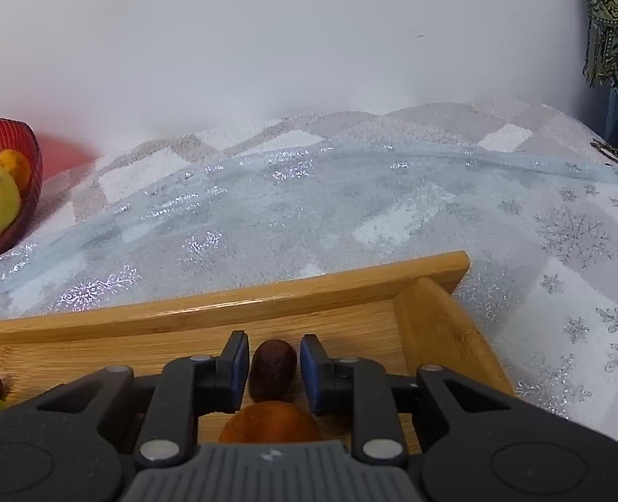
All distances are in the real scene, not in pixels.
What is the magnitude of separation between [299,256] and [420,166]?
13.8 cm

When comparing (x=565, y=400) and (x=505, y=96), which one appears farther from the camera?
(x=505, y=96)

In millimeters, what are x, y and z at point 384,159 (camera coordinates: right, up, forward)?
(66, 79, 321)

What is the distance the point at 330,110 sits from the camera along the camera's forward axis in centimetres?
45.7

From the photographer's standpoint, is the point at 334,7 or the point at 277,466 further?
the point at 334,7

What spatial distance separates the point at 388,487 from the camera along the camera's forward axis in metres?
0.048

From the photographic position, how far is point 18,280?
276 millimetres

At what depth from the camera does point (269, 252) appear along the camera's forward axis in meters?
0.259

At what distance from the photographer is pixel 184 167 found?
0.374m

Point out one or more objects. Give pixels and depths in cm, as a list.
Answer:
- sparkly snowflake cloth [329,209]: 28.3 cm

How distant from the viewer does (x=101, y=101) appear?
0.425 meters

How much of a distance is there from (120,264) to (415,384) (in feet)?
0.848

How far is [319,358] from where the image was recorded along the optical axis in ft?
0.352

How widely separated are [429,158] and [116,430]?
310 mm

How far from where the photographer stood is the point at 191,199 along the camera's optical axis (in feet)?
1.058

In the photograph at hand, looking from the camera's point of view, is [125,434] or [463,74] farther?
[463,74]

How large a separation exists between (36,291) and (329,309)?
0.826ft

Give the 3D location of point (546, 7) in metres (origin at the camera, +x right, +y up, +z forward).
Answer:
(0.309, 0.303, 0.339)
